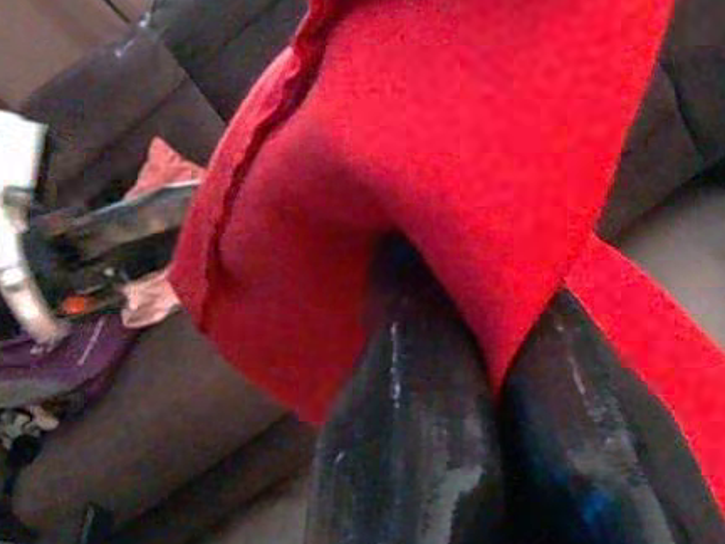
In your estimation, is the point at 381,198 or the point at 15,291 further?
the point at 15,291

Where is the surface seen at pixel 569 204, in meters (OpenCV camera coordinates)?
(0.020, -0.006, 0.063)

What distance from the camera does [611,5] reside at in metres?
0.061

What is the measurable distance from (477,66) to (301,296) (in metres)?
0.050

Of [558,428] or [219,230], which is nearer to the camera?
[558,428]

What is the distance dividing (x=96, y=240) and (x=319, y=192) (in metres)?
0.216

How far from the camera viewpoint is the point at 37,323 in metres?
0.273

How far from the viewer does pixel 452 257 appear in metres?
0.064

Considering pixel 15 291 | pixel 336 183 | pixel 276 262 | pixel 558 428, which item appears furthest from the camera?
pixel 15 291

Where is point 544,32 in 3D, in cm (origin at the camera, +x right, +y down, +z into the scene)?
(1.7, -2.3, 6.3)

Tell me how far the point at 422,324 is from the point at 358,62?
0.108ft

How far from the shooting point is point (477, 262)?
0.207ft

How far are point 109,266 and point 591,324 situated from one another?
248mm

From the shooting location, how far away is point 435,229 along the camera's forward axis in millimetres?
65

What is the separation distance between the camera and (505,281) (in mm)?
62

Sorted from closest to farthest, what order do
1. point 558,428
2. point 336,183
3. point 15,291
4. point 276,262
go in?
point 558,428 → point 336,183 → point 276,262 → point 15,291

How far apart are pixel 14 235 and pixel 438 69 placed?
0.814 ft

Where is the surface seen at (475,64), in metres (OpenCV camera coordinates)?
(0.011, -0.021, 0.067)

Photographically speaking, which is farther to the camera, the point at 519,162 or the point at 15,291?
the point at 15,291

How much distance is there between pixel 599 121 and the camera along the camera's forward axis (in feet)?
0.206

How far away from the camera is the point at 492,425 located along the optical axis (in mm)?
57

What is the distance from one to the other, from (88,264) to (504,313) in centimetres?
24.7

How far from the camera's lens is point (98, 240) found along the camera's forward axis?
27.5cm
